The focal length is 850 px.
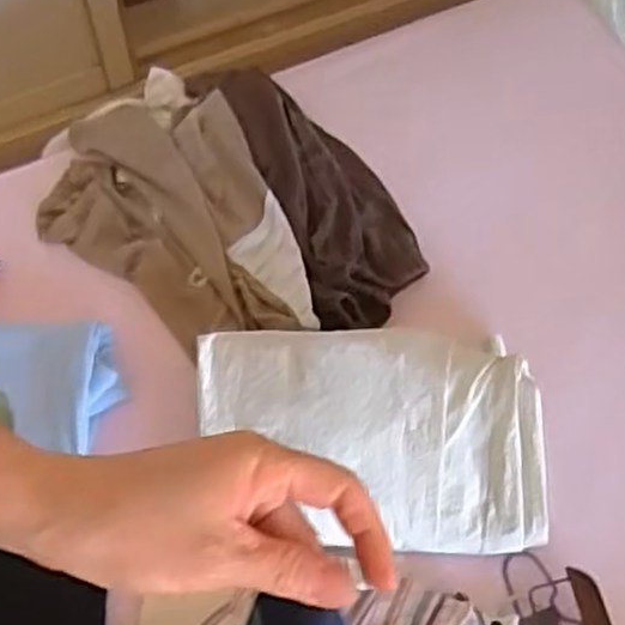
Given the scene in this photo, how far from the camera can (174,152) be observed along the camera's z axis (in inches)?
38.77

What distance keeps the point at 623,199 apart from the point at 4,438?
3.139 feet

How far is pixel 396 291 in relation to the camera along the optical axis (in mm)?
922

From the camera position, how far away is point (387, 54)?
1135mm

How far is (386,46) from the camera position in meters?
1.143

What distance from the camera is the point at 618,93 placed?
3.667ft

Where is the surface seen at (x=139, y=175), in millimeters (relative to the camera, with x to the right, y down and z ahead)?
(-189, -152, 972)

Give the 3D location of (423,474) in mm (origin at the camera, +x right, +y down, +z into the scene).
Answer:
(105, 152, 787)

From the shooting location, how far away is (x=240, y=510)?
33.0 centimetres

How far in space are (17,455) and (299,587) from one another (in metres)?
0.119

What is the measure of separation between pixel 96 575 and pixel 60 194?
0.751 m

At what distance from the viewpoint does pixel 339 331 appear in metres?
0.844

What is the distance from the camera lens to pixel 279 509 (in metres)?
0.353

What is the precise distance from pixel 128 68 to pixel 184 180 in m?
0.580

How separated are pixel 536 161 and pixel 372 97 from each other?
9.27 inches

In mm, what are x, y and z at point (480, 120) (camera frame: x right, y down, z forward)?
(227, -257, 1130)

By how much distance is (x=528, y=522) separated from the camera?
0.785 metres

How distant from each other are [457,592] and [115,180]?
57.1 cm
